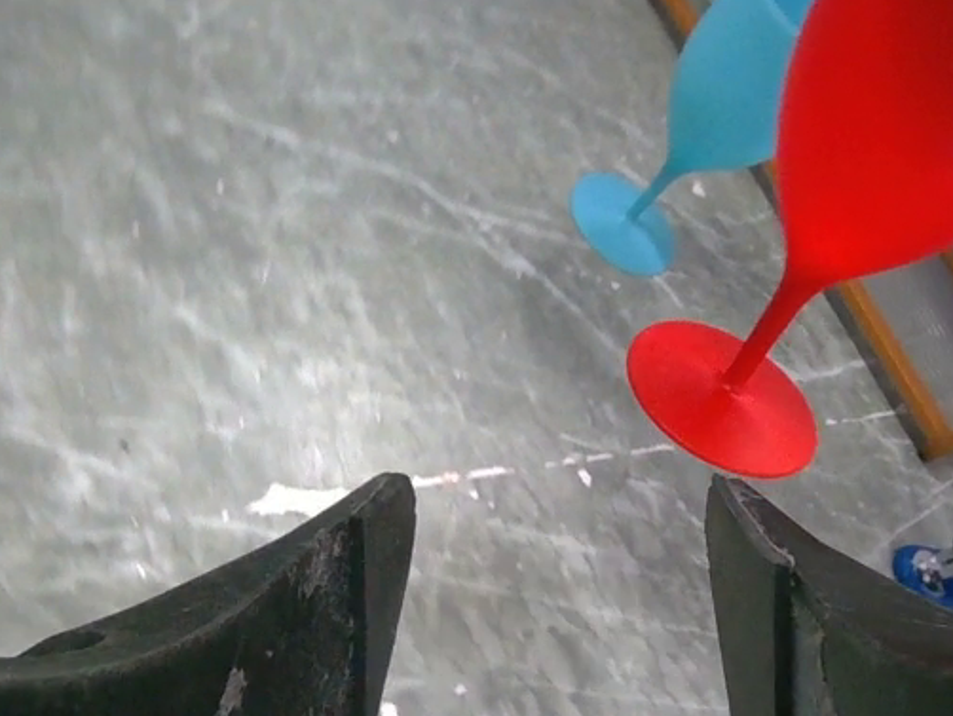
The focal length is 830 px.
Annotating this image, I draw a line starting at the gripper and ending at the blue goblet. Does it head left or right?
right
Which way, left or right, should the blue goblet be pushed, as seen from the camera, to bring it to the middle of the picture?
left
